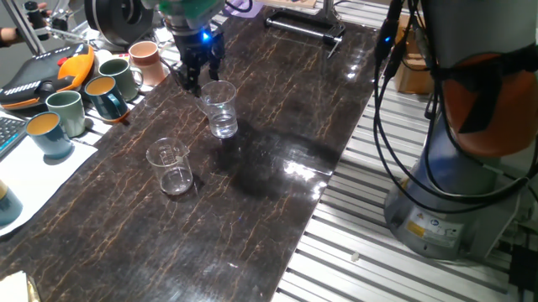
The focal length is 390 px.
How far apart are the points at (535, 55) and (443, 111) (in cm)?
12.0
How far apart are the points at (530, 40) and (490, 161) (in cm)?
15.5
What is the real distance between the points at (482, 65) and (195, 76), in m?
0.532
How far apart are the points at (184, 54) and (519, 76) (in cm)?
56.0
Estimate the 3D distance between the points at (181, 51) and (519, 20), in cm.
55.5
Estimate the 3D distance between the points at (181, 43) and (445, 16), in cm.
46.4
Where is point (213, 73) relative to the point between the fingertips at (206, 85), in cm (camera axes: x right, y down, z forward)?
1.5, -2.9, 0.3
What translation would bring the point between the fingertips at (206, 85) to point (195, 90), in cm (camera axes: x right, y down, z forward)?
-1.8, 1.5, -3.6
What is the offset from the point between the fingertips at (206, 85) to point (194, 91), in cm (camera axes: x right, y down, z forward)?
-2.0, 1.9, -3.6
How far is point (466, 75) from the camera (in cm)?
47.5
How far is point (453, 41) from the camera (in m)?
0.473
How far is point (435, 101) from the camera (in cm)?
54.6
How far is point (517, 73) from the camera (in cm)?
45.1
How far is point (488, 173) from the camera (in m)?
0.531
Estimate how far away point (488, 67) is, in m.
0.459
